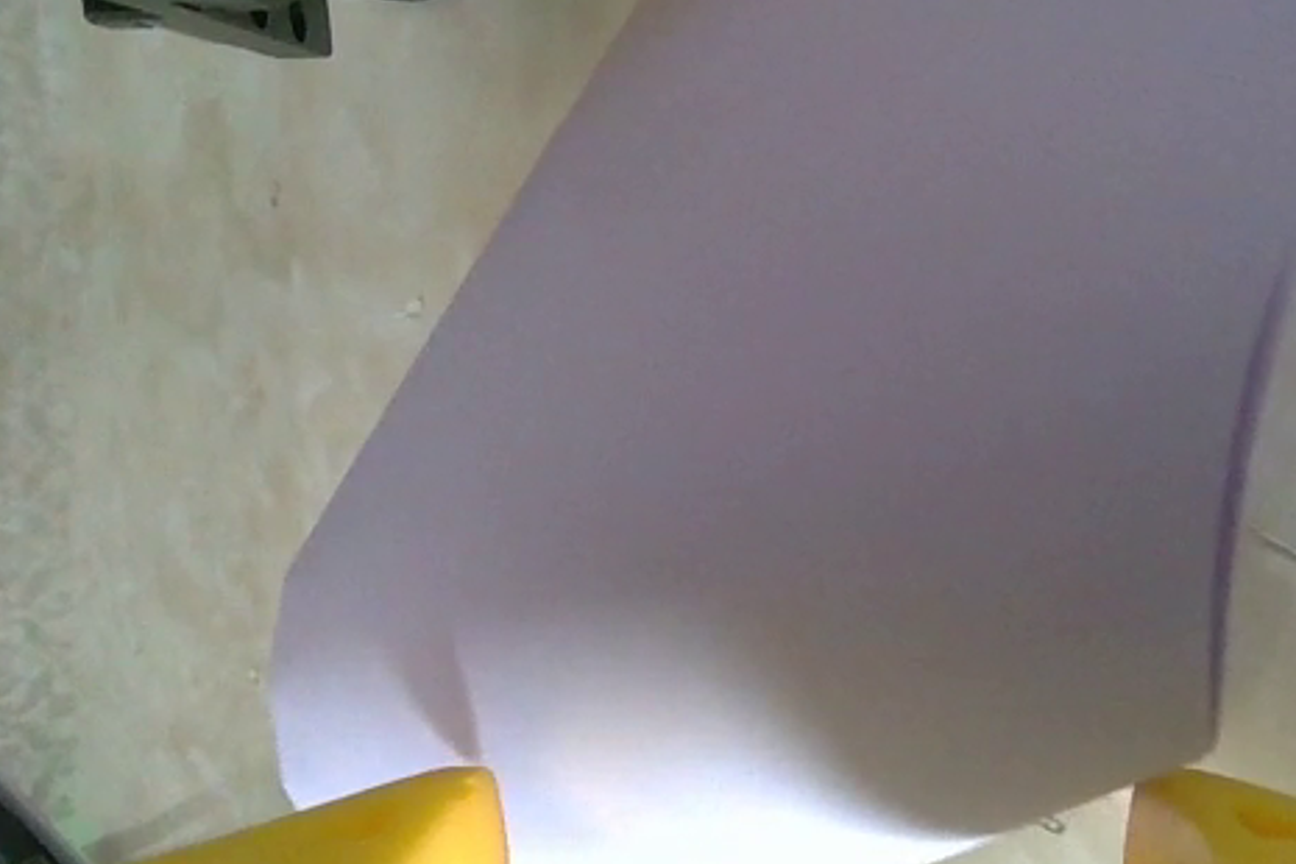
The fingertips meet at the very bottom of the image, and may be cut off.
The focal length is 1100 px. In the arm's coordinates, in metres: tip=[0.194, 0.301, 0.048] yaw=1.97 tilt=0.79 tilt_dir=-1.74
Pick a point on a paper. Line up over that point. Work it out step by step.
Paper: at (784, 522)
Going straight down, the gripper lands at: (1045, 706)
Gap right in the picture ≈ -0.035 m
Gap up in the picture ≈ 0.018 m
Picture right, in the arm's axes = (cos(yaw), sin(yaw)) = (cos(1.97), sin(1.97)) = (-0.389, 0.921)
Picture up, in the arm's axes = (-sin(yaw), cos(yaw)) = (-0.921, -0.389)
Move = gap right * picture right + gap up * picture up = -0.035 * (-0.389, 0.921) + 0.018 * (-0.921, -0.389) = (-0.003, -0.039) m
New position = tip + move = (0.194, 0.301) + (-0.003, -0.039) = (0.191, 0.262) m
Distance to move = sqrt((-0.003)^2 + (-0.039)^2) = 0.039 m
Already lined up (within 0.02 m)? 0.039 >= 0.02, so no
